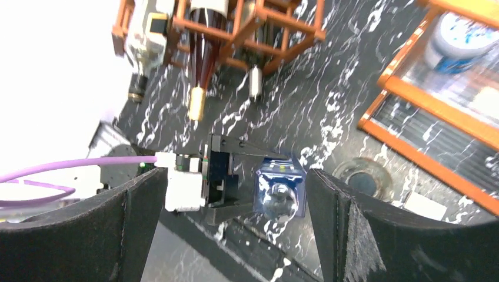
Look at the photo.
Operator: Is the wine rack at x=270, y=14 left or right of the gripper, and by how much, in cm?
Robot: 4.3 centimetres right.
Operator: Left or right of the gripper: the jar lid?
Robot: Right.
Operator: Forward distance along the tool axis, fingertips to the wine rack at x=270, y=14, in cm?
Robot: ~31.2 centimetres.
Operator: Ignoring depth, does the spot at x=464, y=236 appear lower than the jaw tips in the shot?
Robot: Yes.
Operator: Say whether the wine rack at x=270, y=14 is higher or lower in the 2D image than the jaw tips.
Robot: Higher.
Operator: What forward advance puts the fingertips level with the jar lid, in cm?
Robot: ~18.8 centimetres.
